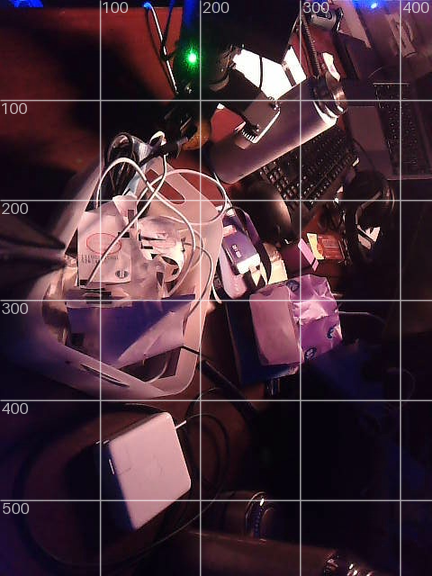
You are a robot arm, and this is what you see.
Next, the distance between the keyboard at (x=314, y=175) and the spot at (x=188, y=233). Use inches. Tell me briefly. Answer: 17.5 in or so.
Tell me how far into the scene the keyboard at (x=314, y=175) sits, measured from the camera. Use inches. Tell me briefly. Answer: It's 31.4 in away.
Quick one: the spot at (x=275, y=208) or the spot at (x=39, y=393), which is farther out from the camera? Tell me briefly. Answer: The spot at (x=275, y=208) is the more distant one.
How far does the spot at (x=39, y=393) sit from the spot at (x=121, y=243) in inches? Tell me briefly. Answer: Estimated: 5.8 in.
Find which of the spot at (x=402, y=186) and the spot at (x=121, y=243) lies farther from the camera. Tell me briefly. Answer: the spot at (x=402, y=186)
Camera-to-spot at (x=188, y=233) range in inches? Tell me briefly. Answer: Its depth is about 17.6 in.
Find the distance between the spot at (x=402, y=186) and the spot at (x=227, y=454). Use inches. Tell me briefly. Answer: Approximately 33.4 in.
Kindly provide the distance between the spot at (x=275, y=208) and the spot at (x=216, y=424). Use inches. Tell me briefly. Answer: 13.2 in or so.
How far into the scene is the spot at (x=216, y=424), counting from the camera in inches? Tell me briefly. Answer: 19.3 in.
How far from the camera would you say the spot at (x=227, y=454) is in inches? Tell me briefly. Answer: Depth: 19.3 in.
